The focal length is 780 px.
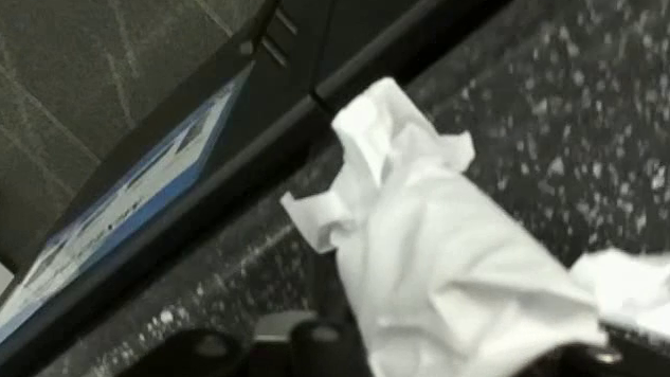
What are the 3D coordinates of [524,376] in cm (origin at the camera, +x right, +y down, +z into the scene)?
(2.7, 2.8, 12.0)

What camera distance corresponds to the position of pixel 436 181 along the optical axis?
15.3 cm

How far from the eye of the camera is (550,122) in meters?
0.210

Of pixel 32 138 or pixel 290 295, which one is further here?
pixel 32 138

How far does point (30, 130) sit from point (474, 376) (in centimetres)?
120.1

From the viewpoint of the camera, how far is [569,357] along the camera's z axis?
0.423 feet

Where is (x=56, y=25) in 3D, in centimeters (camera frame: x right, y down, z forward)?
(-41.5, -24.4, 111.5)

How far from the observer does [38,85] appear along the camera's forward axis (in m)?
1.162

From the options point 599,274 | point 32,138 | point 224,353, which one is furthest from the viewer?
point 32,138

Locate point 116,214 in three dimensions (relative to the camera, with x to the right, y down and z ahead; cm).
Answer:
(-16.6, 2.0, 57.5)

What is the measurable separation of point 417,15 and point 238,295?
7.98 inches

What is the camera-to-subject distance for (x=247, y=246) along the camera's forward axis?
0.782 ft

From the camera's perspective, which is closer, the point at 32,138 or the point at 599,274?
the point at 599,274

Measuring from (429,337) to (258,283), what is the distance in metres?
0.111

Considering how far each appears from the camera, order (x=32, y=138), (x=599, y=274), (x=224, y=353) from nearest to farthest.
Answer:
(x=224, y=353) < (x=599, y=274) < (x=32, y=138)

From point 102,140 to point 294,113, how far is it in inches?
33.76

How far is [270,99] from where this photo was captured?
48.5cm

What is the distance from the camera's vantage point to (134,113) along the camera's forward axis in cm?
117.5

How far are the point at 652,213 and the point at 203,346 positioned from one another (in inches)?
5.74

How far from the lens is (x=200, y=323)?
0.248m

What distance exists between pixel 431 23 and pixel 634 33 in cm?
19.8

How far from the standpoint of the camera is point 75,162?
1.224 m
